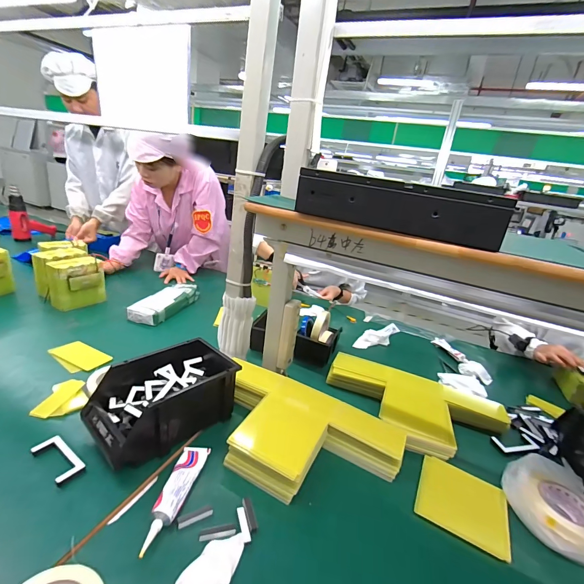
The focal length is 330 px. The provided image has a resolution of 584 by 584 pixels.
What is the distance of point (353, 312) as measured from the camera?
126.8 cm

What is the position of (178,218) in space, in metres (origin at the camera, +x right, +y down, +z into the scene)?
(-0.489, -0.318, 1.409)

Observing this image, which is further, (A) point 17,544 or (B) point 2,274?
(B) point 2,274

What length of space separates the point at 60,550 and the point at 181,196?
3.976 feet

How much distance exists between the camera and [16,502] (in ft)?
1.577

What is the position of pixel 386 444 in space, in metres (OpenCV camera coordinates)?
(0.179, 0.290, 0.623)

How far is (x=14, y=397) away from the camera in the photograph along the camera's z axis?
66.9cm

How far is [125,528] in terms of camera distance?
459mm

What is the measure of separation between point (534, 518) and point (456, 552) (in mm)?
163

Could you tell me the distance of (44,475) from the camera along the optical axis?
52.3 cm

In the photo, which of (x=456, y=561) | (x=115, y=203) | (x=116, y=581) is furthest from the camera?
(x=115, y=203)

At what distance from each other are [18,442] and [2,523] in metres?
0.146

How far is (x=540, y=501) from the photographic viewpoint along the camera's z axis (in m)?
0.551

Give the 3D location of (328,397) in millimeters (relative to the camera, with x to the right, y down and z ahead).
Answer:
(78, 224, 691)

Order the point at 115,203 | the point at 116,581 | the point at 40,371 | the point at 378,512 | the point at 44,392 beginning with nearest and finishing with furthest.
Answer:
the point at 116,581 → the point at 378,512 → the point at 44,392 → the point at 40,371 → the point at 115,203

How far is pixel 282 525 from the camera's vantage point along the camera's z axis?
0.503m

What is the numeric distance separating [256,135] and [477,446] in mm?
815

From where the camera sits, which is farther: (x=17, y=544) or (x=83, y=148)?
(x=83, y=148)

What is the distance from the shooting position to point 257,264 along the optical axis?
4.138 feet

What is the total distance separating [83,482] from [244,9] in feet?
2.922

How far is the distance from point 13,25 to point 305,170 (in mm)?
1241

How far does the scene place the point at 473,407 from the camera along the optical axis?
75.7cm

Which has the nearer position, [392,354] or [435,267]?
[435,267]
